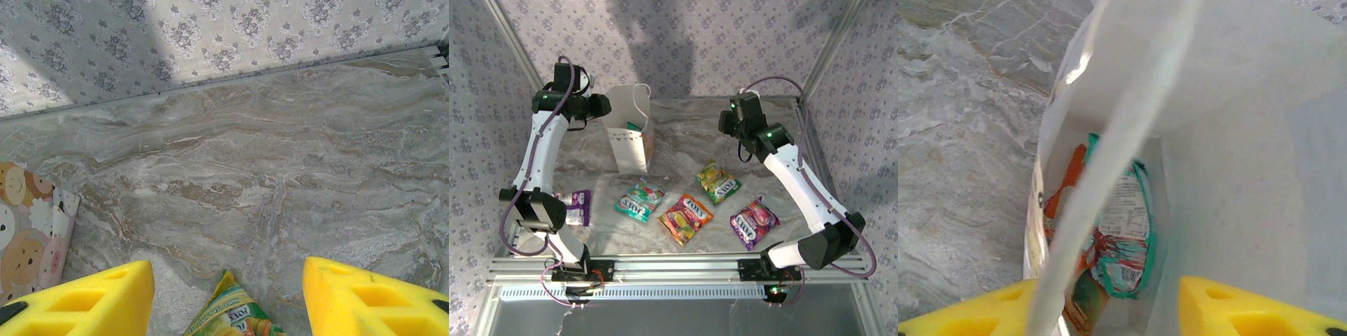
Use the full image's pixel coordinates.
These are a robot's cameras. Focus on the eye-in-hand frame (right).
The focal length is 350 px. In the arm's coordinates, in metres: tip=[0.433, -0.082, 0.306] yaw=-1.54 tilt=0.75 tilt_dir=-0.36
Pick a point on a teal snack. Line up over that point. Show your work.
Teal snack: at (1125, 236)
Where the gripper would land: (1020, 260)
Offset right in the picture ≈ 0.082 m
Offset up in the picture ≈ 0.021 m
Picture right, in the arm's axes = (cos(yaw), sin(yaw)) = (cos(-1.54), sin(-1.54)) = (0.031, -1.000)
Picture up, in the arm's axes = (-sin(yaw), cos(yaw)) = (1.000, 0.031)
Move = offset right × picture right + offset up × picture up = 0.082 × (0.031, -1.000) + 0.021 × (1.000, 0.031) = (0.024, -0.081) m
Target = tip + move = (0.433, -0.082) + (0.024, -0.081) = (0.457, -0.163) m
Length of the move = √(0.024² + (-0.081)²) = 0.084 m
Lined up before the move (within 0.02 m)? 0.084 ≥ 0.02, so no
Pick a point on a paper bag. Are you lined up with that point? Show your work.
Paper bag: at (1245, 131)
Where the gripper would land: (1020, 260)
Offset right in the picture ≈ 0.142 m
Offset up in the picture ≈ 0.096 m
Picture right, in the arm's axes = (cos(yaw), sin(yaw)) = (cos(-1.54), sin(-1.54)) = (0.031, -1.000)
Picture up, in the arm's axes = (-sin(yaw), cos(yaw)) = (1.000, 0.031)
Move = offset right × picture right + offset up × picture up = 0.142 × (0.031, -1.000) + 0.096 × (1.000, 0.031) = (0.100, -0.139) m
Target = tip + move = (0.433, -0.082) + (0.100, -0.139) = (0.533, -0.221) m
Length of the move = √(0.100² + (-0.139)²) = 0.171 m
Lined up (within 0.02 m)? 0.171 ≥ 0.02, so no
